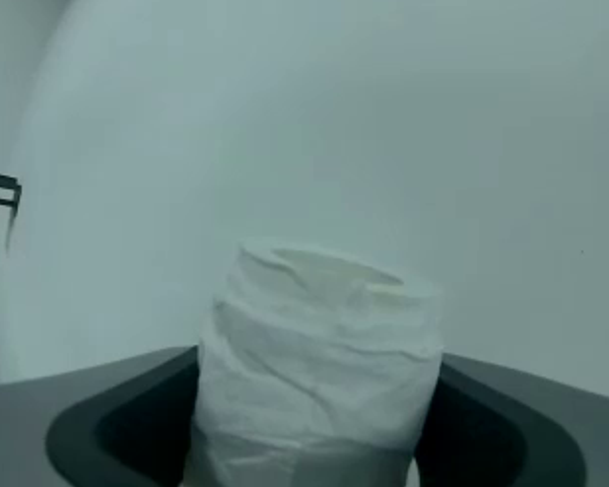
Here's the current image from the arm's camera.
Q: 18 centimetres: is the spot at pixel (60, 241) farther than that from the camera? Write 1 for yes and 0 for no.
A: 1
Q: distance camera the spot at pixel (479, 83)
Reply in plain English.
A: From where the picture was taken, the spot at pixel (479, 83) is about 11.3 centimetres away.
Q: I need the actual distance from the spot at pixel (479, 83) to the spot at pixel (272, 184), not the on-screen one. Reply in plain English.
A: The spot at pixel (479, 83) and the spot at pixel (272, 184) sit about 12.0 centimetres from each other.
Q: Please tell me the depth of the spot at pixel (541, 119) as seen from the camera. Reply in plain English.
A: The spot at pixel (541, 119) lies at roughly 9.8 centimetres from the camera.
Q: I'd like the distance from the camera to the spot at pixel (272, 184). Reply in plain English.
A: From the lens, the spot at pixel (272, 184) is about 17.0 centimetres away.
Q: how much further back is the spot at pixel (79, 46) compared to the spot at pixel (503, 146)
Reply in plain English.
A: With the spot at pixel (503, 146) set to zero depth, the spot at pixel (79, 46) sits at 45.9 centimetres.
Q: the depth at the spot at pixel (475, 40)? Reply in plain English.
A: The scene depth at the spot at pixel (475, 40) is 11.3 centimetres.
